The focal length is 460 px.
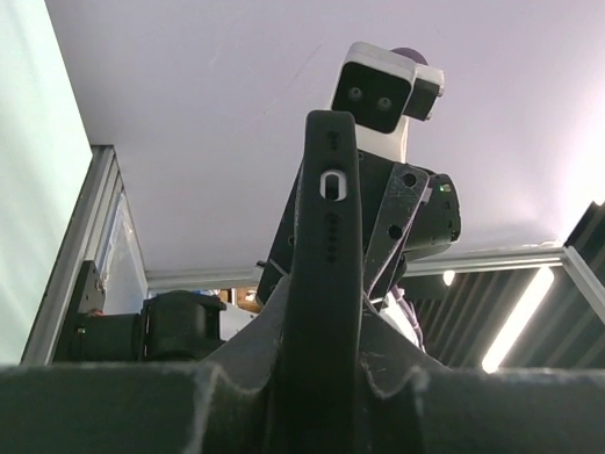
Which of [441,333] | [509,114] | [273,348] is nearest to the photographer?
[273,348]

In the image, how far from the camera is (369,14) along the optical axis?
606 mm

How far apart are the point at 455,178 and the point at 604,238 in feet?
6.513

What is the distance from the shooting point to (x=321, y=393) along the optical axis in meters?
0.078

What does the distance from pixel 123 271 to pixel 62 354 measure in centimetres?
26.5

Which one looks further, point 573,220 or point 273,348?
point 573,220

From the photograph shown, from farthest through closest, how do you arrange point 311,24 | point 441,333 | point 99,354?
point 441,333 > point 311,24 > point 99,354

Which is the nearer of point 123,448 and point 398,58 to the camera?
point 123,448

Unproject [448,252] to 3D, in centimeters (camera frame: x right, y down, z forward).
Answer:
(32.5, 5.7, 98.8)

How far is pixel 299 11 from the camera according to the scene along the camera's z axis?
1.943 ft

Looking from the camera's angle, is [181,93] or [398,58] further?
[181,93]

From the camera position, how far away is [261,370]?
78 mm

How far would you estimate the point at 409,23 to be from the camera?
622mm

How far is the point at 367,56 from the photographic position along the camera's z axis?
256 mm

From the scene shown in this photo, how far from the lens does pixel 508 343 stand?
11.249 feet

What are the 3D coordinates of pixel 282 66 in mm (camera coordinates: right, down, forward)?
(-27, -226, 643)

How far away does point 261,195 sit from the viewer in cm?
80.7

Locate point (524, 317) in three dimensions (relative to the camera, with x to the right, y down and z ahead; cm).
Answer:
(162.4, 66.3, 321.8)

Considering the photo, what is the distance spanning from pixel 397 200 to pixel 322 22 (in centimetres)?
44.3

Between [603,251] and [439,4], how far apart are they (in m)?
2.267

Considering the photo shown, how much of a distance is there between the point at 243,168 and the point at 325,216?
0.682m

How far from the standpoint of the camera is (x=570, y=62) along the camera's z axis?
70.0 cm

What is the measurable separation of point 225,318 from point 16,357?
0.188 metres
